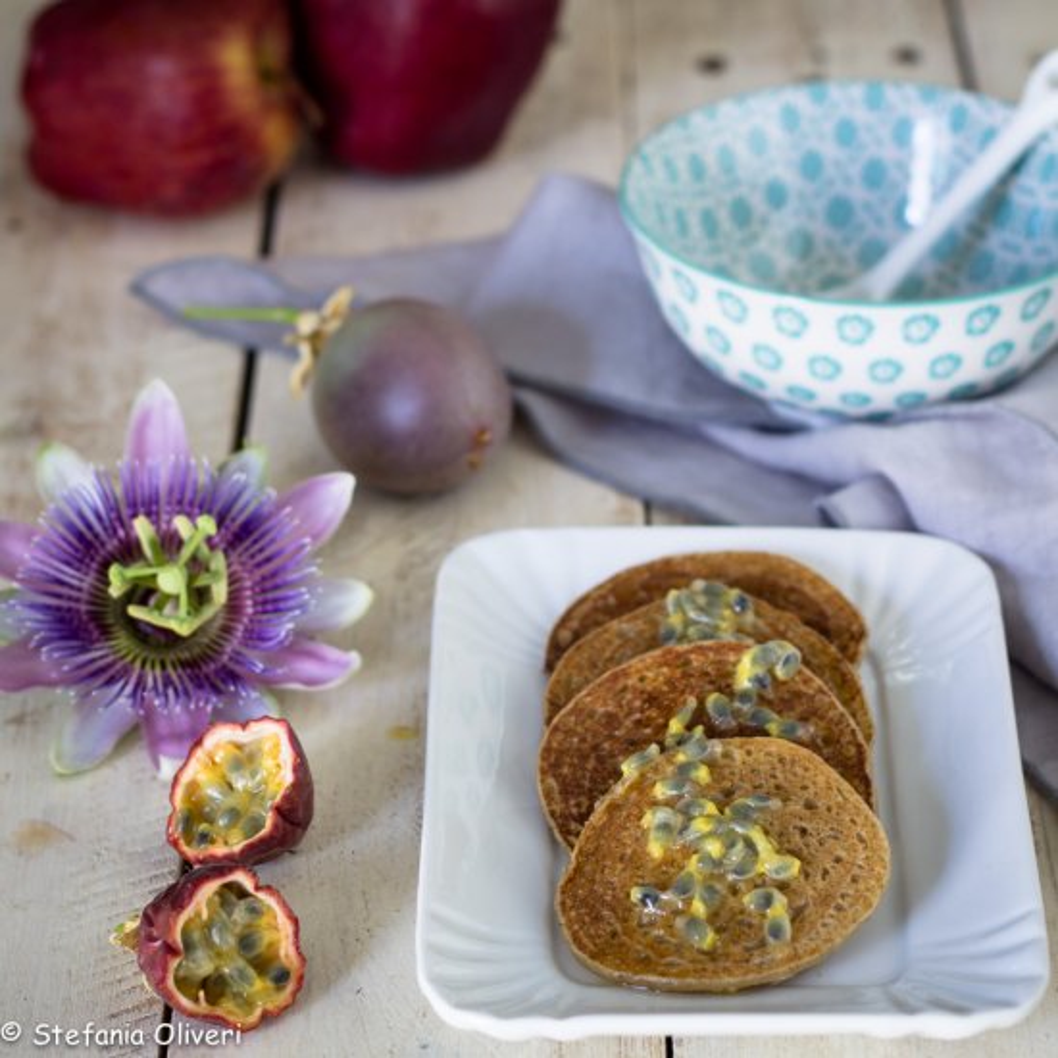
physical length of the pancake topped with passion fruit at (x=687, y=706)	0.078 m.
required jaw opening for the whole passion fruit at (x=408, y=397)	0.057 m.
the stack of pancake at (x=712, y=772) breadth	0.085 m.
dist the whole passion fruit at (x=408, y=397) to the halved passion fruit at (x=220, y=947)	0.206 m.
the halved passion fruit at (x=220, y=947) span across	0.044 m.
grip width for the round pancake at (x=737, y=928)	0.083 m.
